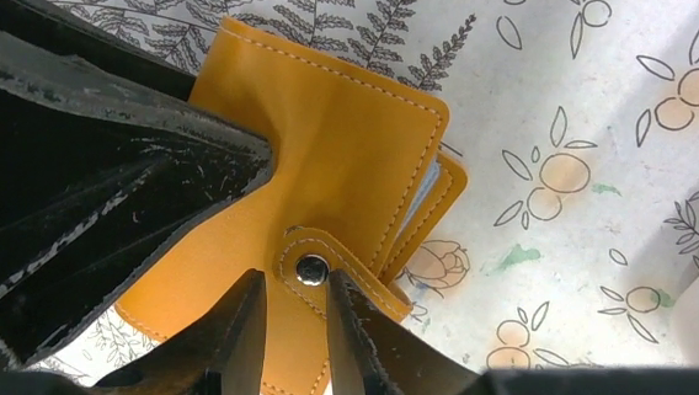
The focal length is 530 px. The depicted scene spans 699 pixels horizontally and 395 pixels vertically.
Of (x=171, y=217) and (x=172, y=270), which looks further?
(x=172, y=270)

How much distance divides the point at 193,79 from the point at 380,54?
53mm

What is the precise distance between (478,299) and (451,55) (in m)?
0.072

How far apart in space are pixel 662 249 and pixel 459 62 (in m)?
0.076

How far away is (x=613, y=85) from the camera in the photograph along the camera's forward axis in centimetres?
14.5

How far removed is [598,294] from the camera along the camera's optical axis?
0.159 metres

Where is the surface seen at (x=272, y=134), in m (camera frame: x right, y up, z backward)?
(-0.021, 0.017, -0.146)

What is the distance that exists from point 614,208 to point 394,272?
63 mm

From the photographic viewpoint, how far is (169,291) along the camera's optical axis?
16.5cm

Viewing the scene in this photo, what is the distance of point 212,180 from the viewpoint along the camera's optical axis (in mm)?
132

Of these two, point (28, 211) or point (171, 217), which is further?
point (171, 217)

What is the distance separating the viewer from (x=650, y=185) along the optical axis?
0.150 m

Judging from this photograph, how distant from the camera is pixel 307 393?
16.6 centimetres

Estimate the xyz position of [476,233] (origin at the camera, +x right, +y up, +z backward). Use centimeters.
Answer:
(3.7, -1.1, -16.1)

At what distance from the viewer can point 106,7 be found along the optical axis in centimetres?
16.3

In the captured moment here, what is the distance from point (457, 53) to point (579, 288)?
0.249 ft

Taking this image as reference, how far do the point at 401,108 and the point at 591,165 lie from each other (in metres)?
0.054

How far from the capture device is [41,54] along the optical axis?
3.43 inches

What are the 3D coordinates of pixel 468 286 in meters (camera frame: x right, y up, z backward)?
(0.036, -0.027, -0.165)

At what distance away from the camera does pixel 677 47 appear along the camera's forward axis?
0.141 metres

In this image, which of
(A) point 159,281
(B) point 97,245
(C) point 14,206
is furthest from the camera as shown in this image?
(A) point 159,281

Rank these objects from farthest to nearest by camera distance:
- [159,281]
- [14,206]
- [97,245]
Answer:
[159,281] > [97,245] > [14,206]

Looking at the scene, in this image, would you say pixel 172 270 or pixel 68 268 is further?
pixel 172 270
